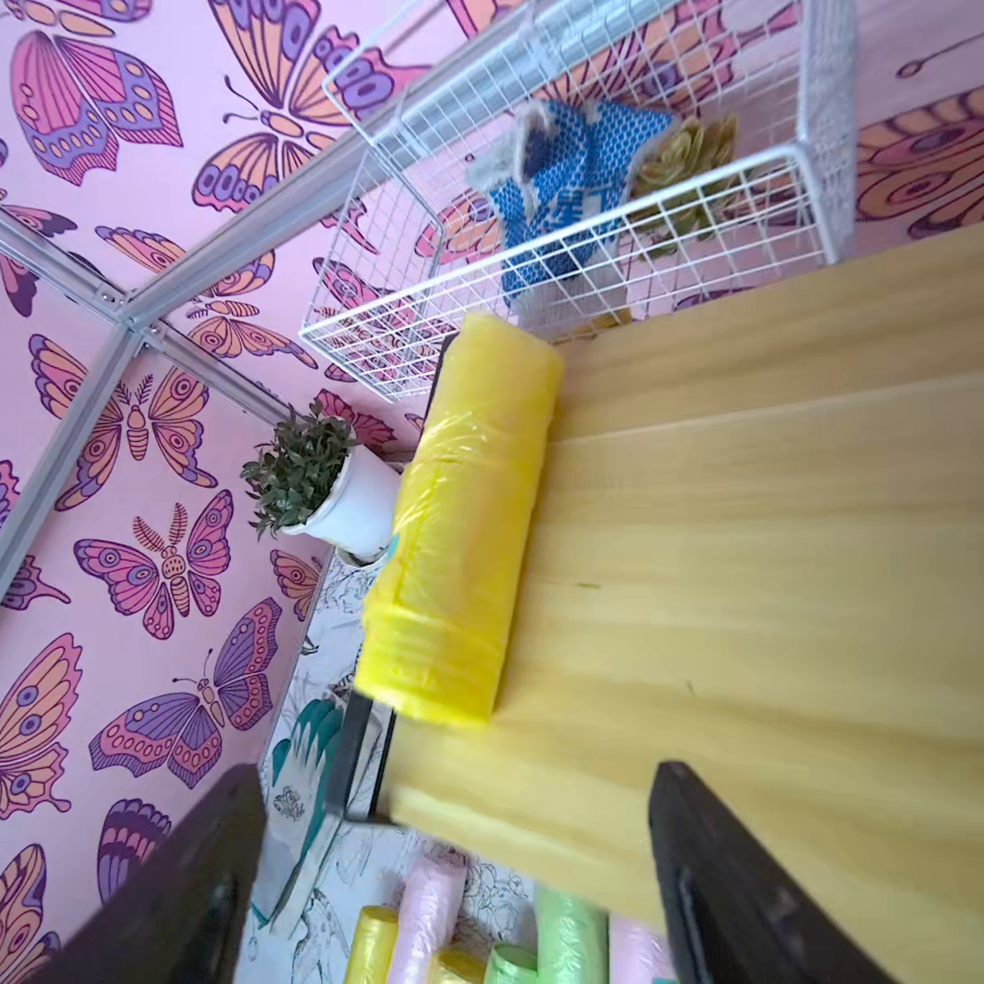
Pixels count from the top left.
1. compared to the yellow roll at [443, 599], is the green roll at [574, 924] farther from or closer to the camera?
farther
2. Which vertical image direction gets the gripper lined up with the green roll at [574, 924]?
down
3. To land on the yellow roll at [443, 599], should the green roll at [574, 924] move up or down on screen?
up
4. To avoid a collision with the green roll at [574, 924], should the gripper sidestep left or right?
left
